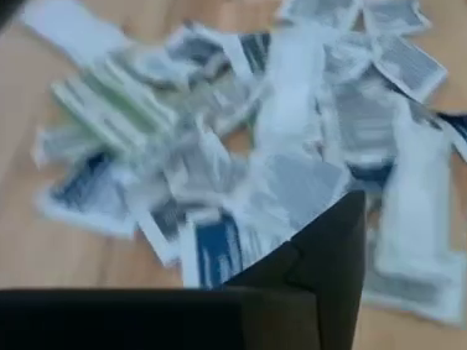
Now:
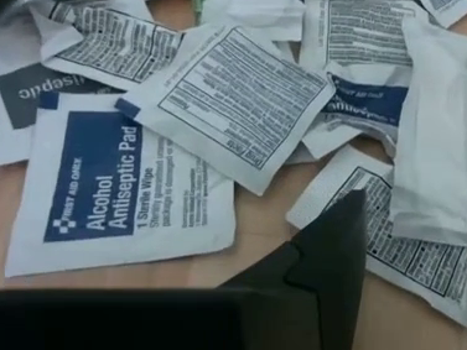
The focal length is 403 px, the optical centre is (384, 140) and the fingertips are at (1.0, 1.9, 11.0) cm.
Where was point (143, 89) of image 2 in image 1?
[232, 200]
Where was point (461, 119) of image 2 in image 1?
[429, 190]
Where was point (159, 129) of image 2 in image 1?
[247, 224]
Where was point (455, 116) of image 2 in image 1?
[425, 188]
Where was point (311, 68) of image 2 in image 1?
[333, 160]
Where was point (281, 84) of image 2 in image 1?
[315, 177]
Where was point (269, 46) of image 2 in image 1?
[303, 152]
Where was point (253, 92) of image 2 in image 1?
[299, 187]
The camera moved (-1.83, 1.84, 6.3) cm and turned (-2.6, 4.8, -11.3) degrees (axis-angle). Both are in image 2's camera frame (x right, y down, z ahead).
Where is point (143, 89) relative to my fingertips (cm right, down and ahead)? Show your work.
Same point in image 1: (232, 200)
Lens distortion: small
With the camera's turn undone = (232, 200) rotated by (2.6, -4.8, 11.3) degrees = (186, 148)
Disparity in y = 148 - 89 = 59 px
Pixels from centre = 148 - 140 = 8 px
Depth = (focal length * move down - pixels from centre * move ahead) / disparity = (403 * 1.84 - 8 * 6.3) / 59 = (741.52 - 50.4) / 59 = 691.12 / 59 = 11.7 cm
Right of the camera = (x - centre x) * depth / focal length = (143 - 384) * 11.7 / 403 = -7.0 cm
Down from the camera = (y - centre y) * depth / focal length = (89 - 140) * 11.7 / 403 = -1.5 cm
Offset = (right, down, depth) - fingertips = (-7.0, -1.5, 11.7) - (1.0, 1.9, 11.0) = (-8.0, -3.4, 0.7) cm
If I closed now, would that point be between the fingertips? no
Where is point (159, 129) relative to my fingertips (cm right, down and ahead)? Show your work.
Same point in image 1: (247, 224)
Lens distortion: small
With the camera's turn undone = (247, 224) rotated by (2.6, -4.8, 11.3) degrees = (197, 175)
Disparity in y = 175 - 129 = 46 px
Pixels from centre = 175 - 140 = 35 px
Depth = (focal length * move down - pixels from centre * move ahead) / disparity = (403 * 1.84 - 35 * 6.3) / 46 = (741.52 - 220.5) / 46 = 521.02 / 46 = 11.3 cm
Right of the camera = (x - centre x) * depth / focal length = (159 - 384) * 11.3 / 403 = -6.3 cm
Down from the camera = (y - centre y) * depth / focal length = (129 - 140) * 11.3 / 403 = -0.3 cm
Offset = (right, down, depth) - fingertips = (-6.3, -0.3, 11.3) - (1.0, 1.9, 11.0) = (-7.3, -2.2, 0.3) cm
If I closed now, would that point be between the fingertips? no
